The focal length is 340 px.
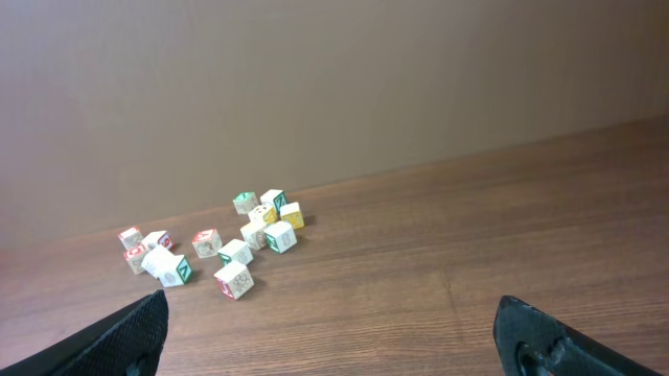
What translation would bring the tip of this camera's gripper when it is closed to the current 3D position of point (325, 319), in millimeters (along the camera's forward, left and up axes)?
(246, 5, -98)

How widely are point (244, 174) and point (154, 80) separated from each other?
0.219 meters

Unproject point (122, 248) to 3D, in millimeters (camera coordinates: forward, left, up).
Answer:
(607, 376, -110)

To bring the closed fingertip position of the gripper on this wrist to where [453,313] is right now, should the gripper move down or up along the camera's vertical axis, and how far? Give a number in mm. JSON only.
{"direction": "down", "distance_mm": 82}

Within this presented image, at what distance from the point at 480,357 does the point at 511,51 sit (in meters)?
0.470

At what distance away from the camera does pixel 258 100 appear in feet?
1.904

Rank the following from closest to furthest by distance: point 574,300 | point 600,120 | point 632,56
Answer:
point 574,300 < point 632,56 < point 600,120

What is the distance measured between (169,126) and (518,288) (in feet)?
1.919

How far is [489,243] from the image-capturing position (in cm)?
38.2

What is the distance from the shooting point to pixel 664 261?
30.4cm

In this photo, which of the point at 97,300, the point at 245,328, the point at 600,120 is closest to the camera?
the point at 245,328

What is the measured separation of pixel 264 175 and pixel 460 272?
40.4cm

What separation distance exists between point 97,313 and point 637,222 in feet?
2.139

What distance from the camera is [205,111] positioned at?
591 mm

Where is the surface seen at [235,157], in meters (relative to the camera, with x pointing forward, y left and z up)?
(0.628, 0.177, 0.055)

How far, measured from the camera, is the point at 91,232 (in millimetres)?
714

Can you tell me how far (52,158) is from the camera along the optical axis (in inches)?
25.10

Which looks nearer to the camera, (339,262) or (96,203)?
(339,262)

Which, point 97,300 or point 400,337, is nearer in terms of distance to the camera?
point 400,337

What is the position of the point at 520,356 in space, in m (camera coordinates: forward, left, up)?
(0.083, -0.046, -0.042)

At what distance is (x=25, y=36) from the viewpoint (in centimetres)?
54.4

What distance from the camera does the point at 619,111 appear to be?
566 mm

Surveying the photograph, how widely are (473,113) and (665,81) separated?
30.0cm

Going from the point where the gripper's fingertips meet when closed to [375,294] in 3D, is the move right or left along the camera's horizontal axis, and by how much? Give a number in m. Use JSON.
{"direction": "right", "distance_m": 0.047}

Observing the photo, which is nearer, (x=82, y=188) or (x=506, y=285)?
(x=506, y=285)

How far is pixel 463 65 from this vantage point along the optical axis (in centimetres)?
54.4

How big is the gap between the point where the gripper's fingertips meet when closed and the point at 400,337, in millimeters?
237
